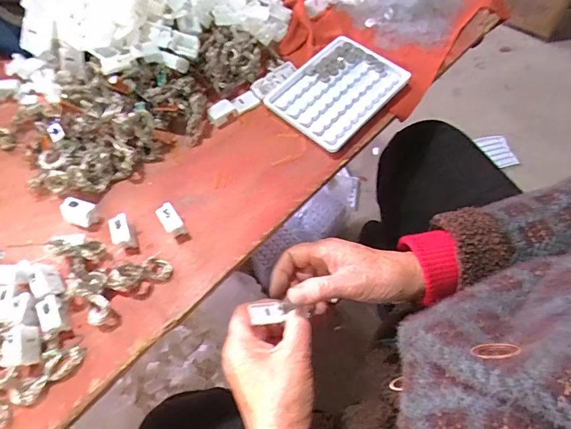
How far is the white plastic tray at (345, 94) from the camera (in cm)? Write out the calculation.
Endpoints: (294, 128), (374, 51)
Real size ≈ 11.4 cm
Size in pixels = √((374 - 294)² + (128 - 51)²) = 111 px
Focal length ≈ 400 px
Depth = focal length × real size / size in pixels = 400 × 11.4 / 111 = 41.1 cm
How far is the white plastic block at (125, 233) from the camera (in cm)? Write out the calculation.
Endpoints: (119, 213), (128, 249)
Real size ≈ 3.2 cm
Size in pixels = √((128 - 119)² + (249 - 213)²) = 37 px
Depth = focal length × real size / size in pixels = 400 × 3.2 / 37 = 34.6 cm
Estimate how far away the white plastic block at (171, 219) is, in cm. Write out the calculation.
Endpoints: (163, 203), (179, 229)
Real size ≈ 2.6 cm
Size in pixels = √((179 - 163)² + (229 - 203)²) = 31 px
Depth = focal length × real size / size in pixels = 400 × 2.6 / 31 = 33.5 cm
